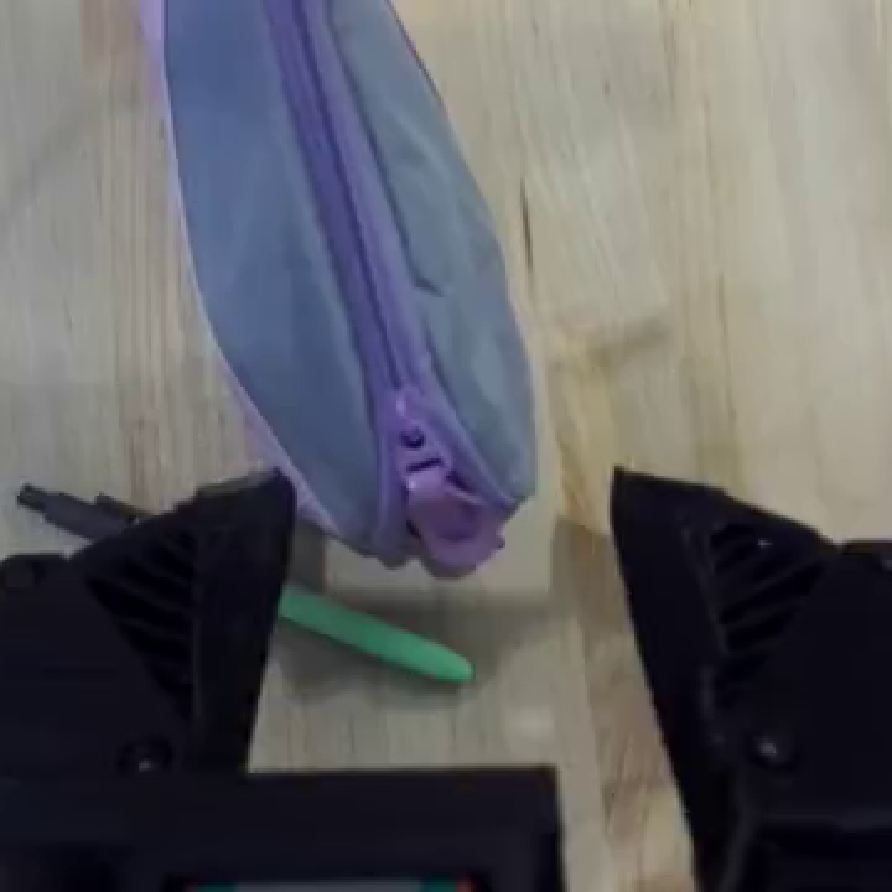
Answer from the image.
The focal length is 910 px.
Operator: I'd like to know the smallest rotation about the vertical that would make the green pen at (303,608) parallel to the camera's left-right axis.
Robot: 22°
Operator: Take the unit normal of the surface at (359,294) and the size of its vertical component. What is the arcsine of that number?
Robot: 79°
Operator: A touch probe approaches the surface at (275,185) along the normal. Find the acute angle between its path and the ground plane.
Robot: 32°
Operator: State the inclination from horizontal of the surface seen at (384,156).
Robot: 43°
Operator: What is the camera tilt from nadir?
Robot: 9°
